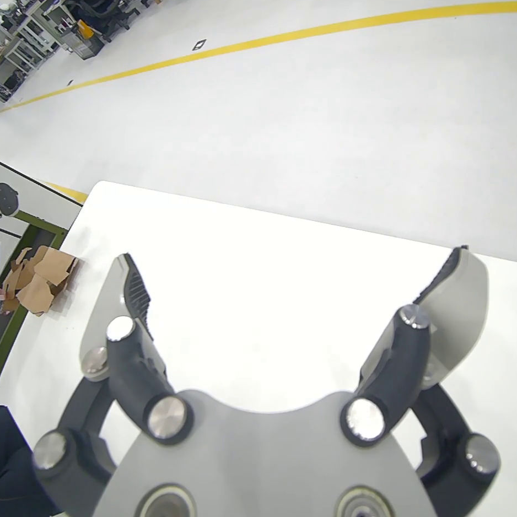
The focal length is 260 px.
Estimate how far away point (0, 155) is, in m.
3.447
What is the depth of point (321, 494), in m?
0.044
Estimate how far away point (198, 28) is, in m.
2.421
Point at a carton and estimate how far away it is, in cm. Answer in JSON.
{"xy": [33, 281], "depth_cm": 61.1}
